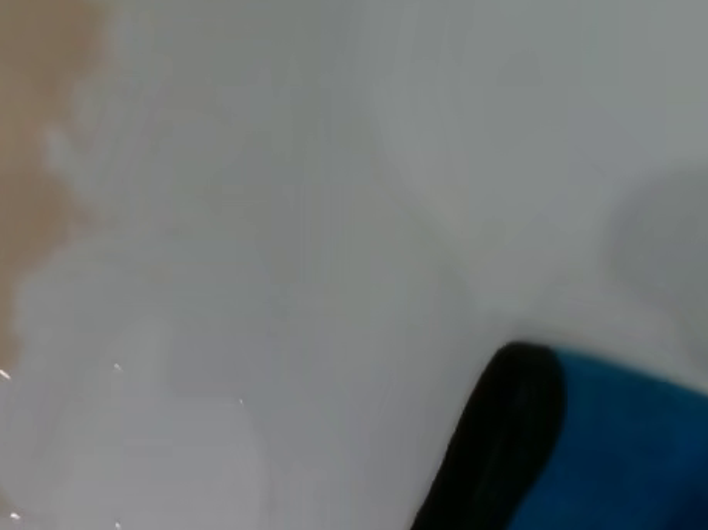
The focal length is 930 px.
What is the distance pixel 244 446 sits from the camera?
0.224 metres

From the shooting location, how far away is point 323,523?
22.0cm

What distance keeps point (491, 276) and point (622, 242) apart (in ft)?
0.114

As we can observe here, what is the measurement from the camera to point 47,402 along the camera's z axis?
0.225 metres

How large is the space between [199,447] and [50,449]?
35mm

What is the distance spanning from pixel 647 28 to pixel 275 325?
0.412 ft

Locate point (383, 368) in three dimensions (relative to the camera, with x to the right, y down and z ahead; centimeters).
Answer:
(0.7, 2.5, 22.8)

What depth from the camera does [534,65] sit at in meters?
0.244

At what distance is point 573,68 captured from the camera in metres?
0.244

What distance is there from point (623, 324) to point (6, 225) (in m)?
0.154

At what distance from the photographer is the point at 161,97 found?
9.51 inches

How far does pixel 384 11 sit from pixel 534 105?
47 mm

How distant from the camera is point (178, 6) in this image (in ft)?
0.810

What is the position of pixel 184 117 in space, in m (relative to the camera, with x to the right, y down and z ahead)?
(-0.043, -0.038, 0.240)

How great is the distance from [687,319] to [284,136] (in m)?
0.111

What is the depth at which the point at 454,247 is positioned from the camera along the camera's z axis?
23.4 cm

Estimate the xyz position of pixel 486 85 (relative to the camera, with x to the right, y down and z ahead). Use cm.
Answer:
(3.5, -4.7, 24.3)

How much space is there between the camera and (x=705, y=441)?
21.4 centimetres
